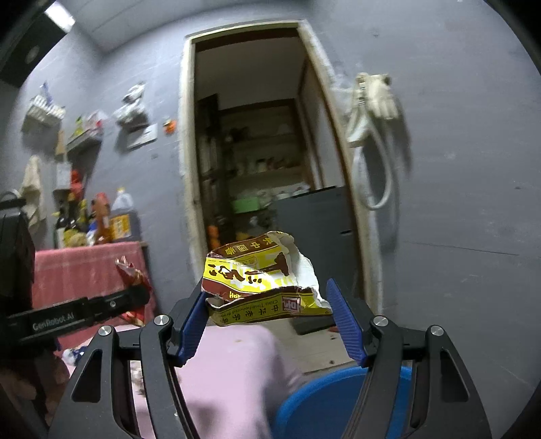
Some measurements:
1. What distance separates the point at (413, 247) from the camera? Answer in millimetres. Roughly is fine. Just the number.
650
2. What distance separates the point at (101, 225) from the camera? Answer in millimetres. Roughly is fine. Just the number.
660
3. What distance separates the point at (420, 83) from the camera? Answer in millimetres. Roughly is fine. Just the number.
392
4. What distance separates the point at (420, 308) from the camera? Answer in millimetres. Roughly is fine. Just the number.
599
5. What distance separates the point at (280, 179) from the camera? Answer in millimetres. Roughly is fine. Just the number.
2112
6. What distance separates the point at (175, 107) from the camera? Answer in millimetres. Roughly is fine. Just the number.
813
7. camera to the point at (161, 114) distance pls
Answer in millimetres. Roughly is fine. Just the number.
809
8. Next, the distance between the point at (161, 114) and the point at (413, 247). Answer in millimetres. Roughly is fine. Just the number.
1252
